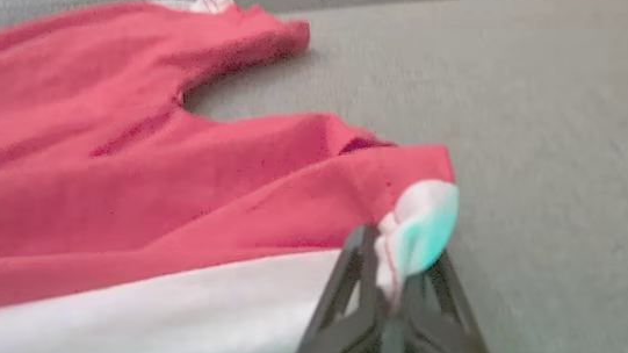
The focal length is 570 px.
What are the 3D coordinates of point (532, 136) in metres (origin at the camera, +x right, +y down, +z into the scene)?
(0.089, -0.017, 0.226)

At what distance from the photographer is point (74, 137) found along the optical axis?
22.1 cm

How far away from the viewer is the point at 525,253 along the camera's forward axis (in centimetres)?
18.1

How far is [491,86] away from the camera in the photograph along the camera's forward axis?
26.0 centimetres

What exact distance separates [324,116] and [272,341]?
11.2cm

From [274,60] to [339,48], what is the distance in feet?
0.115

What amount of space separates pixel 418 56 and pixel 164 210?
16.3cm

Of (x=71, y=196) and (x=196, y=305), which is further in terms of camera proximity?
(x=71, y=196)

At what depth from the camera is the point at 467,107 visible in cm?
24.7

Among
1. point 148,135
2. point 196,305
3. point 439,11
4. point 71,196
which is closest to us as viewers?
point 196,305

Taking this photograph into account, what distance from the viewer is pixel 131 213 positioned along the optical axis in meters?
0.181

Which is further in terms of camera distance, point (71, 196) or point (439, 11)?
point (439, 11)

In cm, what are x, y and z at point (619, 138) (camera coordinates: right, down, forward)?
(12.4, -1.6, 22.0)

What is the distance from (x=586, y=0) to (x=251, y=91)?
22.2 cm

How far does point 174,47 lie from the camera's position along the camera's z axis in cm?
27.5

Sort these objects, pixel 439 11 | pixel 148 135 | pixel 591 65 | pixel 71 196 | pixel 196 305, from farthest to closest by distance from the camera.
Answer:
pixel 439 11, pixel 591 65, pixel 148 135, pixel 71 196, pixel 196 305

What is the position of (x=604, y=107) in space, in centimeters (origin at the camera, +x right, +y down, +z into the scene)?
(12.7, -3.1, 23.8)

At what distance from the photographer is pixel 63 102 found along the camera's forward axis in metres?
0.247

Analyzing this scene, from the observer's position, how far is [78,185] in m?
0.183

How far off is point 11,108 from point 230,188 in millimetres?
115

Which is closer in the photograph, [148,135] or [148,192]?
[148,192]

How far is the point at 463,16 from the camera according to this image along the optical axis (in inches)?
12.93

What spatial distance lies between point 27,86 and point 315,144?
0.132 m
